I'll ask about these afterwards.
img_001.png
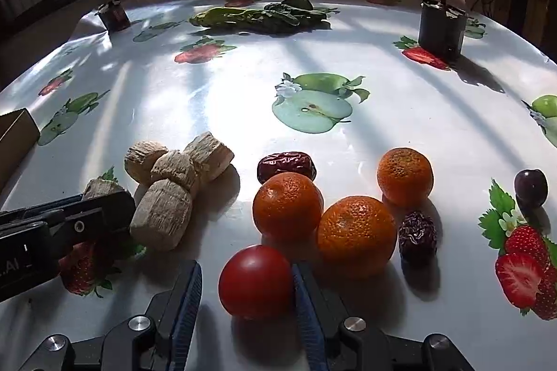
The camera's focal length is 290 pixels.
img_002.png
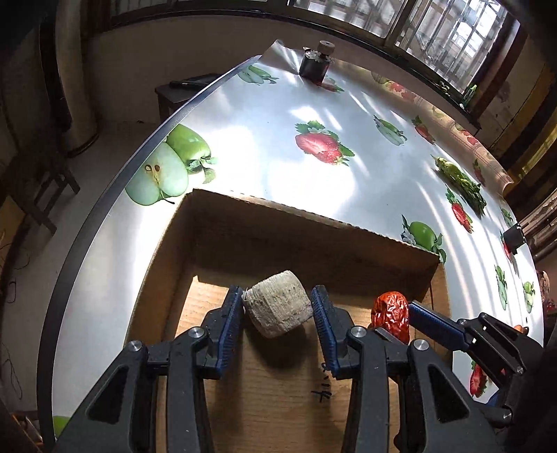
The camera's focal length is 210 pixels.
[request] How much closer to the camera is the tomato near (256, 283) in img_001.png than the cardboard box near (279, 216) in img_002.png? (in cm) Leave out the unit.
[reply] 2.4
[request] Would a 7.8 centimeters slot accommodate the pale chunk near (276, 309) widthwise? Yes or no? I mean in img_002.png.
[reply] yes
